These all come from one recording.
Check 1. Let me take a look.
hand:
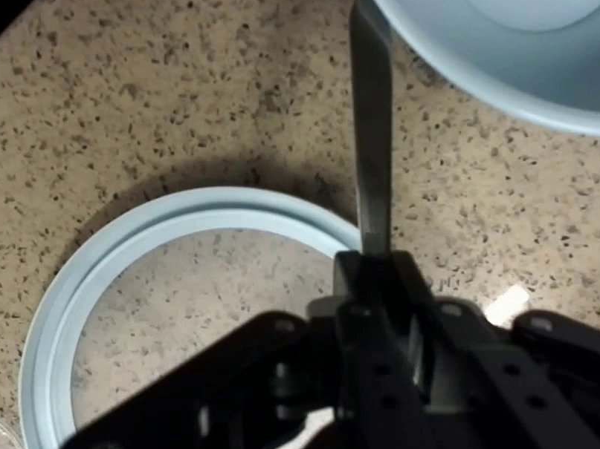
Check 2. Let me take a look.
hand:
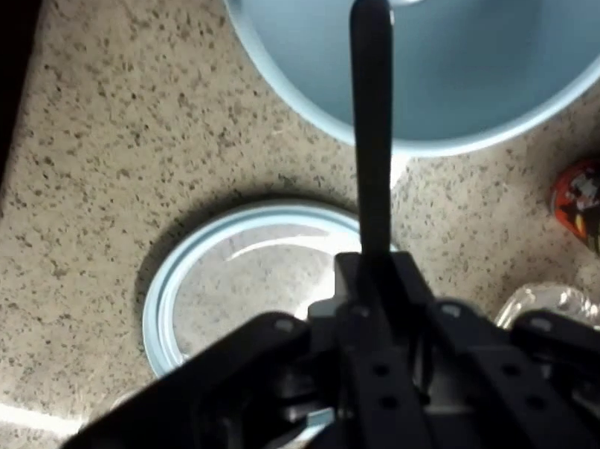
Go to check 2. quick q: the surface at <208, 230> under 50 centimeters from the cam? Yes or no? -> Yes.
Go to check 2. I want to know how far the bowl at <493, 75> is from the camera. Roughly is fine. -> 26 centimeters.
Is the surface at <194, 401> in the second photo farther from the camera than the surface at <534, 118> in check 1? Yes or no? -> No.
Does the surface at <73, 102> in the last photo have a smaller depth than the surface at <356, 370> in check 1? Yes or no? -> No.
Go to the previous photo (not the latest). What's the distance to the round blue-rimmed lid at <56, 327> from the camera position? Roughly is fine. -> 24 centimeters.
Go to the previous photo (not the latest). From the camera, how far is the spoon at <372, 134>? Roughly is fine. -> 17 centimeters.
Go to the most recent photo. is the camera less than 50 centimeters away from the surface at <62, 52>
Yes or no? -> Yes.
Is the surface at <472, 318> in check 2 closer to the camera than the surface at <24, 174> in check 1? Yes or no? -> Yes.
